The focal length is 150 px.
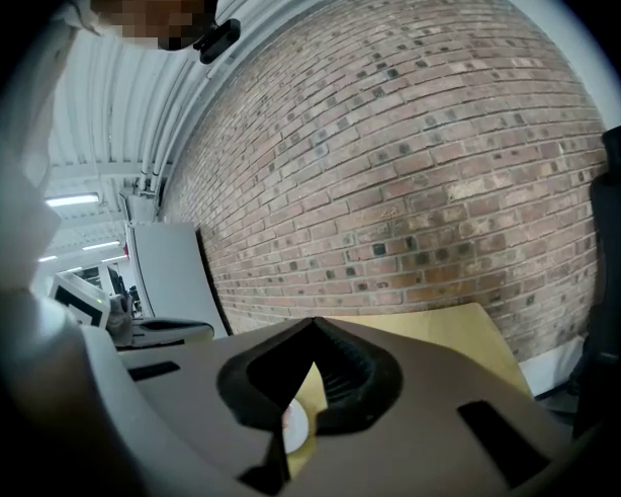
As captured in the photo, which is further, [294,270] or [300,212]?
[294,270]

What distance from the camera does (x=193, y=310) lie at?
1011 millimetres

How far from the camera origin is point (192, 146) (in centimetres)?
114.3

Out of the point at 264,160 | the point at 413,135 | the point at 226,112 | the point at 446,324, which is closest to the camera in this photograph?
the point at 446,324

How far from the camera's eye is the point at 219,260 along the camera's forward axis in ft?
3.556

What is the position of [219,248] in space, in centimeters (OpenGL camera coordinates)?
(-67.5, -0.5, -104.7)

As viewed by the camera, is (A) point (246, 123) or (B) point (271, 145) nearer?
(B) point (271, 145)

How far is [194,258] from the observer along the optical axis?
1.094m

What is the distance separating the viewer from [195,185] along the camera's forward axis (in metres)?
1.159

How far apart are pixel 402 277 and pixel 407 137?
0.459 m

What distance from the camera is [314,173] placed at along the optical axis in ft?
1.811

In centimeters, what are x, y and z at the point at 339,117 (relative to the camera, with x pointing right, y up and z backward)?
(10.5, 48.3, -45.0)

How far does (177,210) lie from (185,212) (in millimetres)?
420

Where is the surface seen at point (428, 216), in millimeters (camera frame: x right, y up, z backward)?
(356, 94, -385)

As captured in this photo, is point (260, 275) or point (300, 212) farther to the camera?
point (260, 275)

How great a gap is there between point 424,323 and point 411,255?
21.5cm

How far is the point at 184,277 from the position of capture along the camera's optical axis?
3.291 feet

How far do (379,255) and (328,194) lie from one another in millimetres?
285

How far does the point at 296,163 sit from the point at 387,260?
1.698 ft

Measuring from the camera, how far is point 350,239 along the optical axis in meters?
0.532

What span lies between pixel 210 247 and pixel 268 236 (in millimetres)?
730

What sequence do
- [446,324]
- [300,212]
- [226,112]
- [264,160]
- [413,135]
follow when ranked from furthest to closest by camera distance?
1. [226,112]
2. [264,160]
3. [300,212]
4. [413,135]
5. [446,324]

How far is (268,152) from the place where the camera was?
646 millimetres
